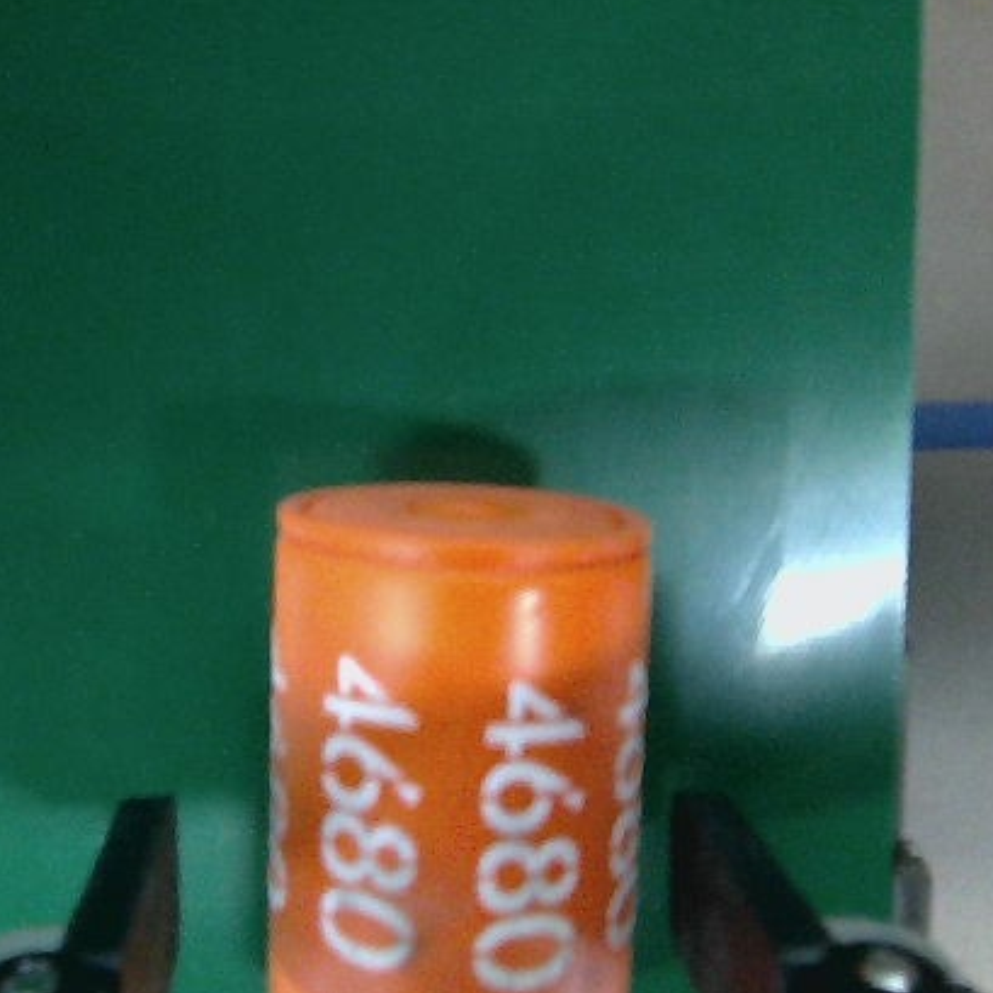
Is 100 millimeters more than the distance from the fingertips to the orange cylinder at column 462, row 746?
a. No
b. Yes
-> b.
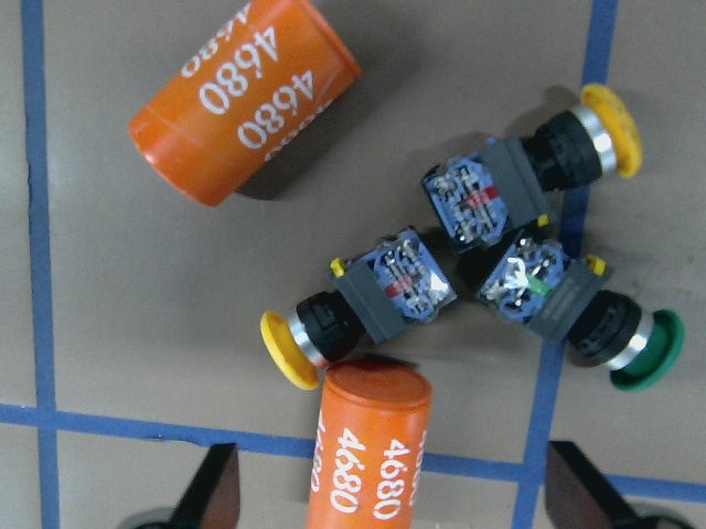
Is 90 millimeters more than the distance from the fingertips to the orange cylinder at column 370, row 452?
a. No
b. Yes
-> b.
